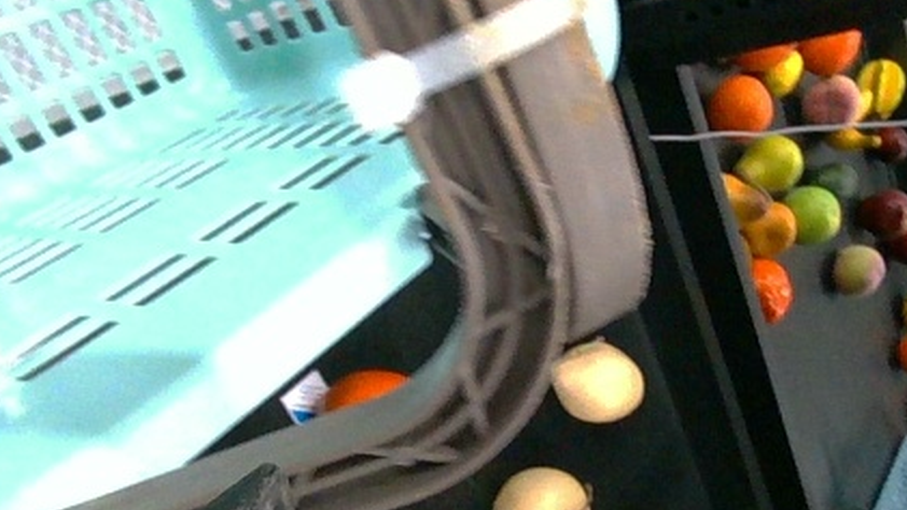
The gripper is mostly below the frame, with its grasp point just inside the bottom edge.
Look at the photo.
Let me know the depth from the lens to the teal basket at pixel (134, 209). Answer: About 11.3 in from the camera.
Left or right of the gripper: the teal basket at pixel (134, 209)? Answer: Left, no doubt.
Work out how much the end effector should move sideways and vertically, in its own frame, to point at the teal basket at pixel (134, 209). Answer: It's 5.9 in to the left and 1.6 in down in the gripper's frame.
